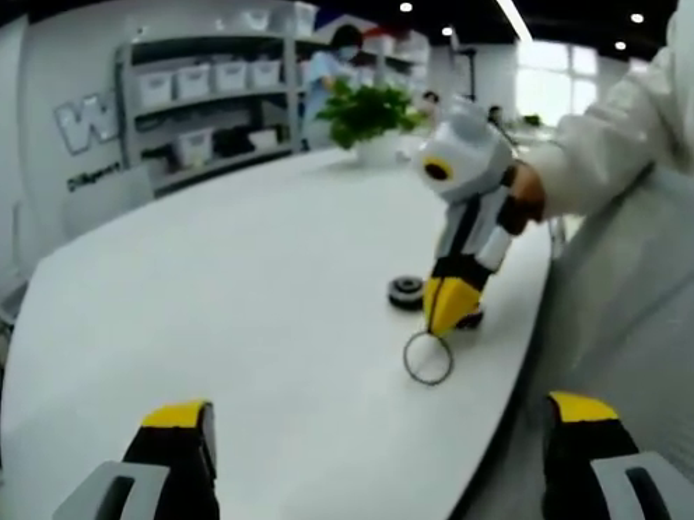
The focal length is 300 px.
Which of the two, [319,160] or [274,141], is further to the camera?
[274,141]

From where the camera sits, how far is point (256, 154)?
2368 mm

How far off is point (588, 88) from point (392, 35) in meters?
3.181

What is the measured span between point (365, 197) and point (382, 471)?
0.570 metres

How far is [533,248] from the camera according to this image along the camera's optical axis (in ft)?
1.270

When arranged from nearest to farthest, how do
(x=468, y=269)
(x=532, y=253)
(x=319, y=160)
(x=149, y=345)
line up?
(x=468, y=269)
(x=149, y=345)
(x=532, y=253)
(x=319, y=160)

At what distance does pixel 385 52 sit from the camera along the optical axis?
10.063 feet

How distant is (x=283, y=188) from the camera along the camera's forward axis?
0.810 m

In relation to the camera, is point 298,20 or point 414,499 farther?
point 298,20

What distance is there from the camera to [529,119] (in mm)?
3206

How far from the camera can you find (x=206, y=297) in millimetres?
347

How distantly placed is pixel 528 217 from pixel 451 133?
106 millimetres

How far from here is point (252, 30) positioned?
71.96 inches

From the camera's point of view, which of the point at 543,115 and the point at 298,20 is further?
the point at 543,115

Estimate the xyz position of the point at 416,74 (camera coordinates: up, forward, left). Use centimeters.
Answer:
(284.9, 384.1, -99.6)

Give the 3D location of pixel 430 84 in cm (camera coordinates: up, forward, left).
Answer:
(318.3, 455.6, -143.1)

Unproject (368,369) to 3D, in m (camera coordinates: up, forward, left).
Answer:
(-0.090, 0.232, -0.017)

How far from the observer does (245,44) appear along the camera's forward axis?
6.593 feet

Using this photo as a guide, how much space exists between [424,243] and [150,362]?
387 millimetres

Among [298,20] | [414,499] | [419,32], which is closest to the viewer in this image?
[414,499]

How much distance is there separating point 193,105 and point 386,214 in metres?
2.251

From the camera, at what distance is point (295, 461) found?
0.531 ft

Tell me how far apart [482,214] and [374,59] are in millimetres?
3963
